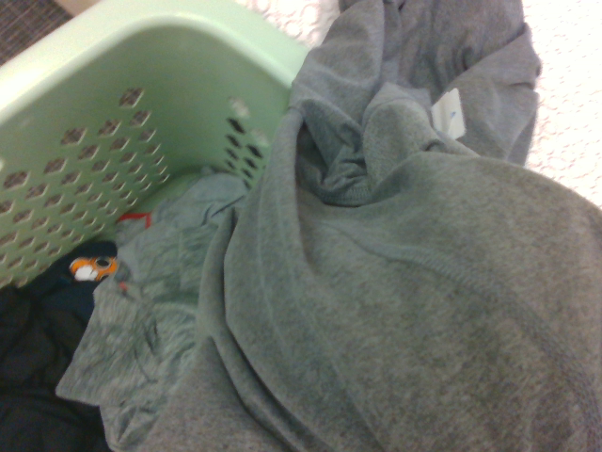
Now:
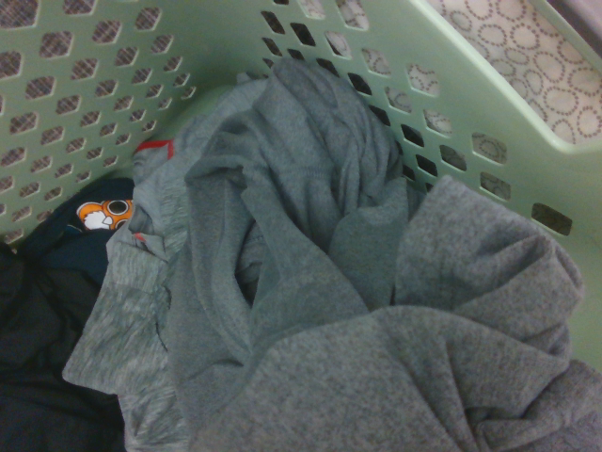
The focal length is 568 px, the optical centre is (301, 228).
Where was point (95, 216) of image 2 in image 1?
[84, 269]
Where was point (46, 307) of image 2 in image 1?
[45, 339]
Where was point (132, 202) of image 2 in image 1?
[114, 260]
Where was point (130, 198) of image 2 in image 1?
[114, 256]
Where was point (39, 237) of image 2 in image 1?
[41, 285]
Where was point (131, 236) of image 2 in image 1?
[115, 285]
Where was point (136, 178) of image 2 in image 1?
[118, 241]
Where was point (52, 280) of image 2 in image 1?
[49, 318]
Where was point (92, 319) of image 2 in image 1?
[80, 349]
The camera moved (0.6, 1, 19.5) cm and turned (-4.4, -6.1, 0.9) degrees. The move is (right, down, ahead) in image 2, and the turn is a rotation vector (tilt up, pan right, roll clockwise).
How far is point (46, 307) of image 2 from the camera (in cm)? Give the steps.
Same point in image 1: (45, 339)
Lens distortion: small
With the camera's turn undone = (45, 339) rotated by (4.4, 6.1, -0.9) degrees = (119, 294)
Parallax in x = 119 − 46 = 73 px
Pixels from centre = 119 − 301 = -182 px
Depth = (focal length × move right − pixels from centre × move ahead) ÷ parallax = (568 × 0.6 − (-182) × 19.5) ÷ 73 = (340.8 − (-3549)) ÷ 73 = 3889.8 ÷ 73 = 53.3 cm
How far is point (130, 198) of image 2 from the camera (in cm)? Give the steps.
Same point in image 1: (114, 256)
Lens distortion: small
With the camera's turn undone = (114, 256) rotated by (4.4, 6.1, -0.9) degrees = (179, 215)
Parallax in x = 179 − 130 = 49 px
Pixels from centre = 179 − 301 = -122 px
Depth = (focal length × move right − pixels from centre × move ahead) ÷ parallax = (568 × 0.6 − (-122) × 19.5) ÷ 49 = (340.8 − (-2379)) ÷ 49 = 2719.8 ÷ 49 = 55.5 cm
